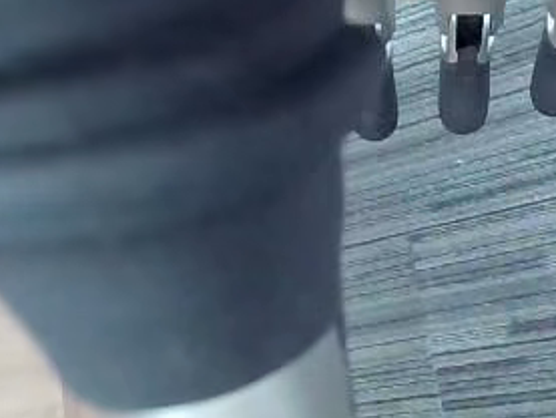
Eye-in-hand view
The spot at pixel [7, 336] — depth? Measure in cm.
78 cm
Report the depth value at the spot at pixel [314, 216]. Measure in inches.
2 in
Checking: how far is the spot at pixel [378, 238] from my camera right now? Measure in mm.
678 mm
